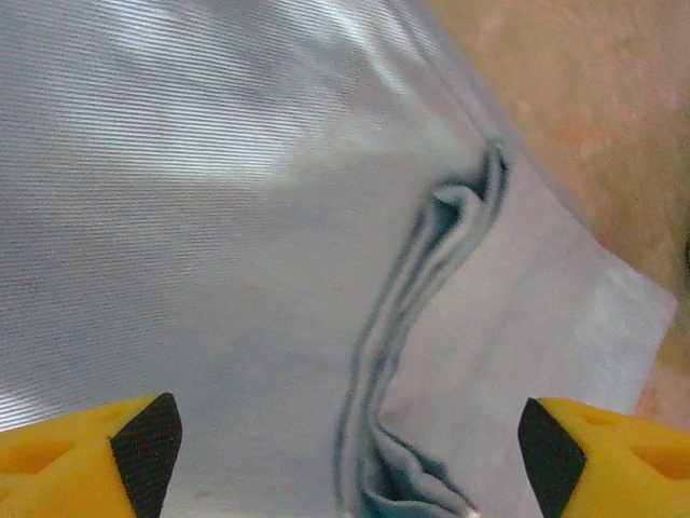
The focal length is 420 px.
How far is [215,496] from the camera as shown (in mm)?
175

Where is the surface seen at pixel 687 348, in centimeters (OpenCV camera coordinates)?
(43.5, 11.3, 53.3)

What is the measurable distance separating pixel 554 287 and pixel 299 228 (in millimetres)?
225

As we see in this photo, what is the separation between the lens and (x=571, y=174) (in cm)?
31.0

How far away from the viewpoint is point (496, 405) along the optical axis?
0.954ft

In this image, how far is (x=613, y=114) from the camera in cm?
33.7

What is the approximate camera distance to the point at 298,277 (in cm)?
18.5

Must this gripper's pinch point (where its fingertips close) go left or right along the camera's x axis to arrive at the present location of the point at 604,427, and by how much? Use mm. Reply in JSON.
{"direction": "right", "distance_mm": 44}

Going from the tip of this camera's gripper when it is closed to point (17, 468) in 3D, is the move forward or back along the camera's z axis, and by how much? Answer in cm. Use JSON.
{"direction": "back", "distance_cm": 2.7}

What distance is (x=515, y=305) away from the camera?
0.288 meters

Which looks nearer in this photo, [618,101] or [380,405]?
[380,405]

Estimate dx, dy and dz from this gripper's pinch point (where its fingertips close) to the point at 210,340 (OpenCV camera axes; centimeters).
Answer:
(-5.4, 0.2, 7.0)

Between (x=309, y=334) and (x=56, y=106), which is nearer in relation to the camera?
(x=56, y=106)

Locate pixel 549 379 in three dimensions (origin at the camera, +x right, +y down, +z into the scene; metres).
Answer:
(0.160, 0.094, 0.329)

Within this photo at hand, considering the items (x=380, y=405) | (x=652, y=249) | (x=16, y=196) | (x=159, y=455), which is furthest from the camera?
(x=652, y=249)

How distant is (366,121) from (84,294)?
5.27 inches

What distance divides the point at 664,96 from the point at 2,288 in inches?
19.82

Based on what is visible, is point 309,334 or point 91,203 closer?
point 91,203

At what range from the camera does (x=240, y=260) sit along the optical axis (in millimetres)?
169

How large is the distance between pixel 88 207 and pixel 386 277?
133mm

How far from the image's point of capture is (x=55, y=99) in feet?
0.418

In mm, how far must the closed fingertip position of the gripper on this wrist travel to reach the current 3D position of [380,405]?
138

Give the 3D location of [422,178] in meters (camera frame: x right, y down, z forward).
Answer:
(0.040, -0.042, 0.220)

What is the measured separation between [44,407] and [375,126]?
16.9cm

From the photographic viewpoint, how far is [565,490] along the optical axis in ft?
0.249

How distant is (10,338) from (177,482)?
8.2 cm

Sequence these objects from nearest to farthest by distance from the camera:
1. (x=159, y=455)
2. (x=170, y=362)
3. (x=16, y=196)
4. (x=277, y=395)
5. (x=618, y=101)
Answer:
(x=159, y=455) < (x=16, y=196) < (x=170, y=362) < (x=277, y=395) < (x=618, y=101)
